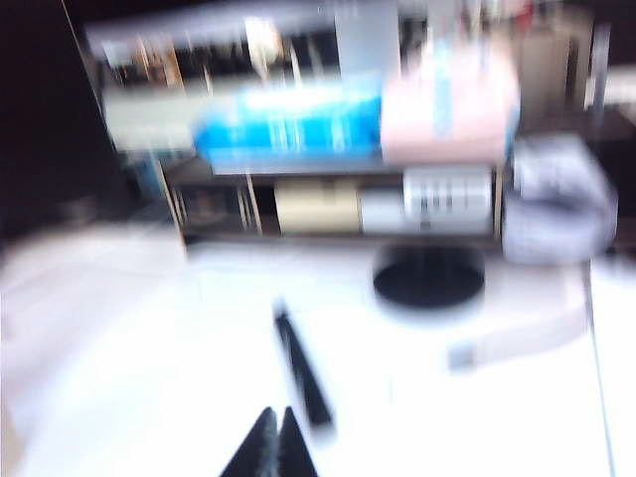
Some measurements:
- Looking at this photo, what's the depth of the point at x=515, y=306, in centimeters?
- 39 centimeters.
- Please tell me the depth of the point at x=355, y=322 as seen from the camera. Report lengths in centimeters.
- 39 centimeters.
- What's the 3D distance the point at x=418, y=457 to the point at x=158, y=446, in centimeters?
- 17 centimeters.
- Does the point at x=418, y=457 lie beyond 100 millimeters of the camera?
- Yes.
